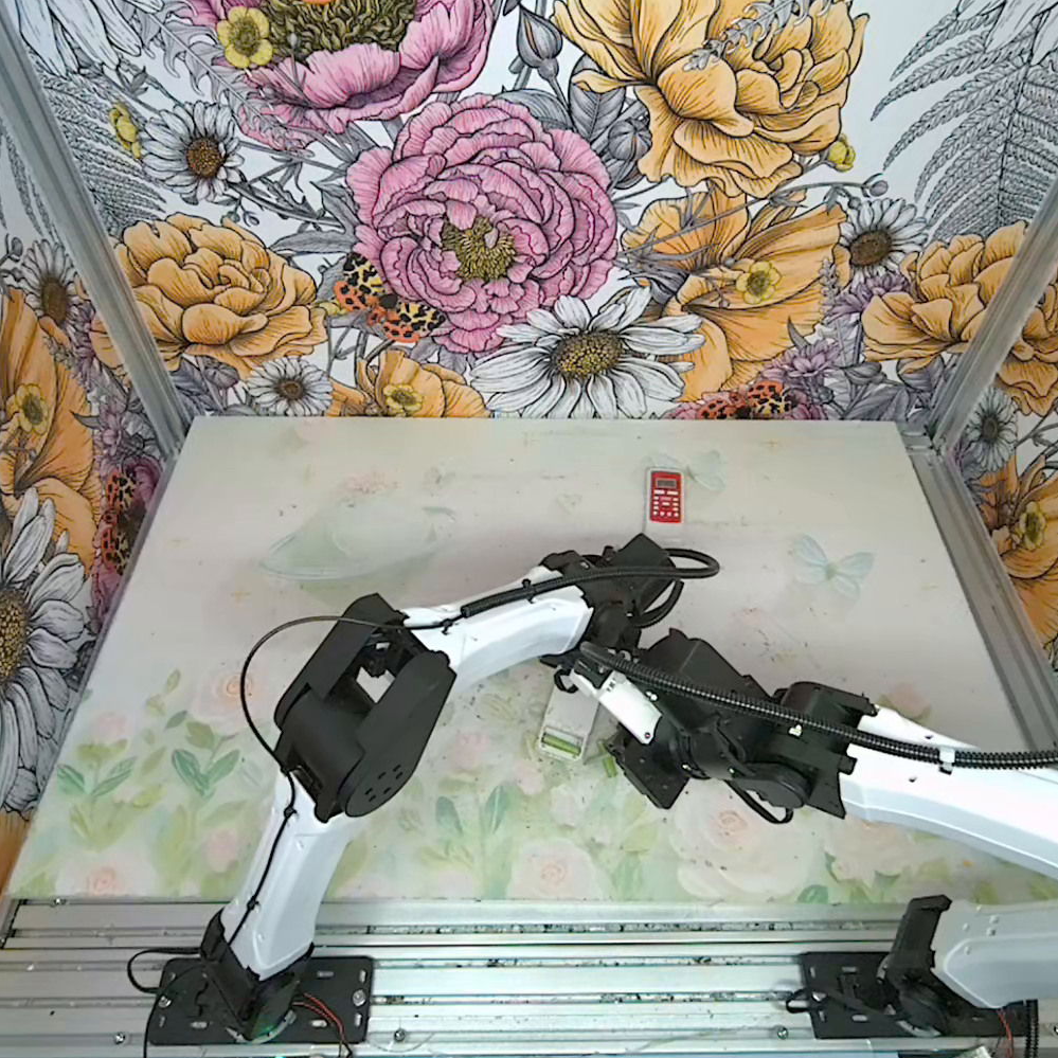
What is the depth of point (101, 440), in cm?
106.9
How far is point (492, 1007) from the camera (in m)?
0.768
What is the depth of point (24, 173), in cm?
90.3
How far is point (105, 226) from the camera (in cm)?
100.9
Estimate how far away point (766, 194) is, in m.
0.991
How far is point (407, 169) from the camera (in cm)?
95.8
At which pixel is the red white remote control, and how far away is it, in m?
(664, 485), 1.153 m
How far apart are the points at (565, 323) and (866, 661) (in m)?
0.595
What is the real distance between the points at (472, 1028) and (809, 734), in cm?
44.9
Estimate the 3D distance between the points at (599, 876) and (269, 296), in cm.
83.7
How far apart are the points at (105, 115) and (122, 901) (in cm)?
85.5
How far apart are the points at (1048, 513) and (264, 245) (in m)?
1.072
